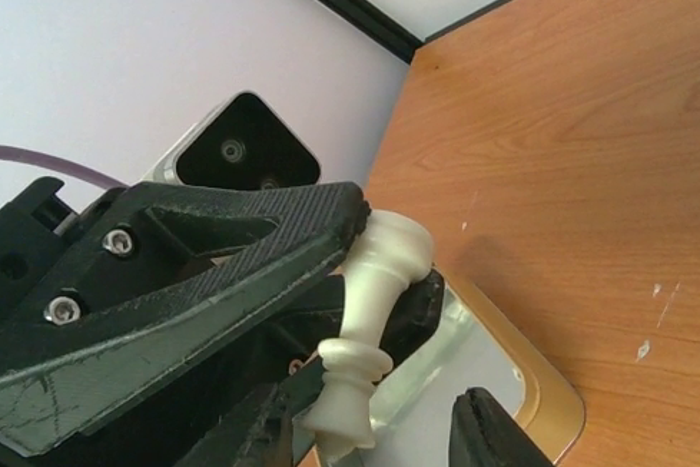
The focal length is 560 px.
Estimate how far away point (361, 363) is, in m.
0.093
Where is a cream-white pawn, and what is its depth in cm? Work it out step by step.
Pixel: (390, 257)
Opposite edges: (325, 456), (402, 217)
Apparent size = √((402 - 325)² + (456 - 217)²) = 251 px
Physical size ≈ 4.2 cm
Distance = focal length · physical size / apparent size = 560 · 4.2 / 251 = 9.4 cm
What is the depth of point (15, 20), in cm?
59.2
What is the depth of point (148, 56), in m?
0.661
